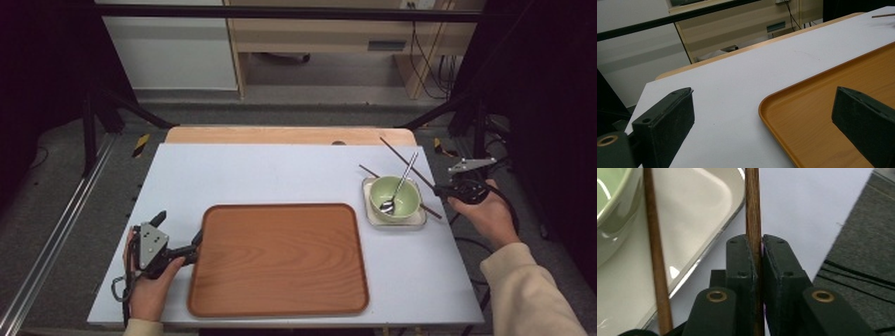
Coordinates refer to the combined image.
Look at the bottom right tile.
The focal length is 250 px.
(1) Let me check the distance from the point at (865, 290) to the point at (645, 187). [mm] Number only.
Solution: 834
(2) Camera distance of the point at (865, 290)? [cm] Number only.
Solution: 84.4
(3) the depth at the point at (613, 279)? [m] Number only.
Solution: 0.141
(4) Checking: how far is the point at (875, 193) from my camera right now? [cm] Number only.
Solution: 99.4
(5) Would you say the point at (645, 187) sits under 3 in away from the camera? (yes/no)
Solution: No.
